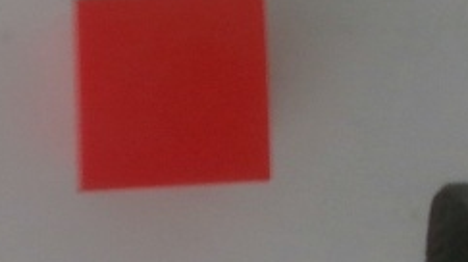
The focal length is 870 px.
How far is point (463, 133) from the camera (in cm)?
28.3
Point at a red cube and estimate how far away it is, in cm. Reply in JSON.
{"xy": [174, 89], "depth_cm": 22.7}
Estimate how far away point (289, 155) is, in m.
0.279
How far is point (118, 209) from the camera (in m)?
0.274
